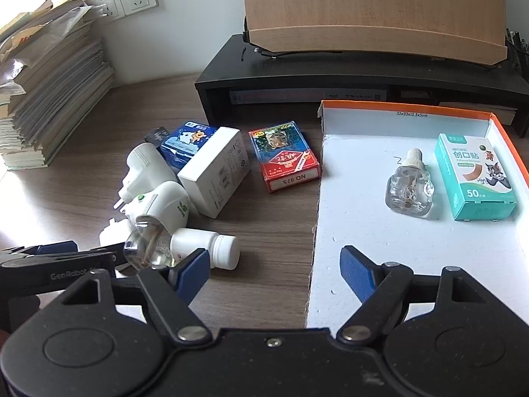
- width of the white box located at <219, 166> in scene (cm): 8.4
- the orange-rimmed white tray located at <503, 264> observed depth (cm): 19.1
